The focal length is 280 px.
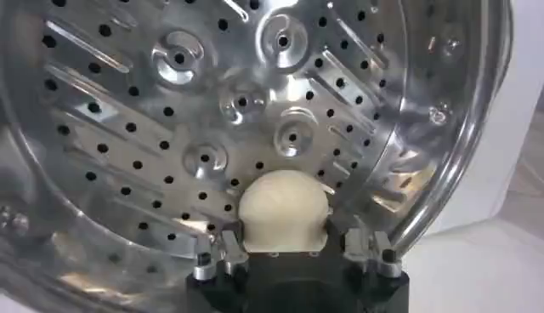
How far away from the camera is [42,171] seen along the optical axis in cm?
17.8

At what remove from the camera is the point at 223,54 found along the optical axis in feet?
0.612

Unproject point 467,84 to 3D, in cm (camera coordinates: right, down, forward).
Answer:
(12.4, -4.9, 17.6)

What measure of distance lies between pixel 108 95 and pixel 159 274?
13.3 centimetres

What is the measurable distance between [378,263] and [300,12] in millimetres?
165

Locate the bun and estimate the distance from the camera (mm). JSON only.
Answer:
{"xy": [283, 210], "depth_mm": 195}

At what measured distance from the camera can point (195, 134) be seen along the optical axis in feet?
0.663

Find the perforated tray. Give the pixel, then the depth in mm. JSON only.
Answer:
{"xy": [195, 128], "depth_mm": 200}

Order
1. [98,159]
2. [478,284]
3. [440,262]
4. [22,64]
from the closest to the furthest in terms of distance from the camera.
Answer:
1. [22,64]
2. [98,159]
3. [478,284]
4. [440,262]

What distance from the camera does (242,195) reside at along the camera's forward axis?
0.759 ft

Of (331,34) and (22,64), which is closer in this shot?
(22,64)

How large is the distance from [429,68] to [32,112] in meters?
0.271

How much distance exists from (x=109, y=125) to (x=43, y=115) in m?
0.036

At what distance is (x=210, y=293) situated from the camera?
0.109 m

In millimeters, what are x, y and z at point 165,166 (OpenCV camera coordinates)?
(-80, 4, 205)

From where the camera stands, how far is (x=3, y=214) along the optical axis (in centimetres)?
14.7

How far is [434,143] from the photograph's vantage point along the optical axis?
0.666ft

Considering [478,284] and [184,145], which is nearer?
[184,145]

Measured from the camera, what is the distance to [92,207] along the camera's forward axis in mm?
200
